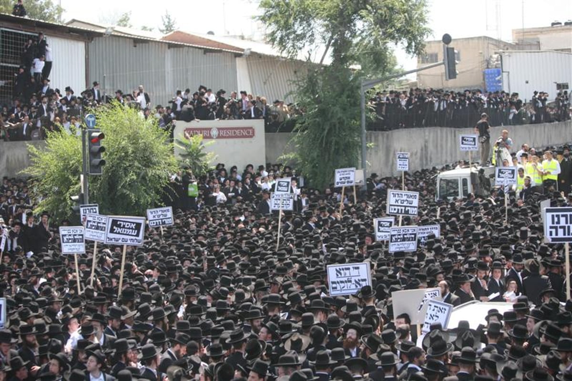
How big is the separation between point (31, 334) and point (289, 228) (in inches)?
458

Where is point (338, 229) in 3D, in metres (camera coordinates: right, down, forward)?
(1.16, 0.86, 21.70)

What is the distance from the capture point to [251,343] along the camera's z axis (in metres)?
11.1

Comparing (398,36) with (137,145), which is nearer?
(137,145)

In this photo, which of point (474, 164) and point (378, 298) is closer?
point (378, 298)

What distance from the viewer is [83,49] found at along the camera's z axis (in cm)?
3653

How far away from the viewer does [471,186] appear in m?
27.7

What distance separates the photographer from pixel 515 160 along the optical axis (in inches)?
1208

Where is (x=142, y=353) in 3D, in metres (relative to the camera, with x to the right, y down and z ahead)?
(-1.63, 1.86, 11.21)

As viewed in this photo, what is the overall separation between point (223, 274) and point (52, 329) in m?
4.95

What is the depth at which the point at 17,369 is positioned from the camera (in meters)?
11.5

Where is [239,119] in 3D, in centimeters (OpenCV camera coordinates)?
(-169, -256, 3550)

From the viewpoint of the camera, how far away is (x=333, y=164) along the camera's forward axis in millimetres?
35250

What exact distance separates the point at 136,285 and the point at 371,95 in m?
21.1

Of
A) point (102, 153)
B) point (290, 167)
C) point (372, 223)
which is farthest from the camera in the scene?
point (290, 167)

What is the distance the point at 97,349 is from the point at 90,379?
1.82ft

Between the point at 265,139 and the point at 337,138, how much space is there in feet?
10.2

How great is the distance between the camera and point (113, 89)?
37.8 meters

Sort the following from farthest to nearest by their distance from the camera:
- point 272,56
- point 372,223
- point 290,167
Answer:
point 272,56
point 290,167
point 372,223

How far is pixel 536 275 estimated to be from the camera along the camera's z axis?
15.1 meters

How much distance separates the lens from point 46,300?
48.8 feet

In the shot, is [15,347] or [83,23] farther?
[83,23]

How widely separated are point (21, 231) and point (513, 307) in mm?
14814
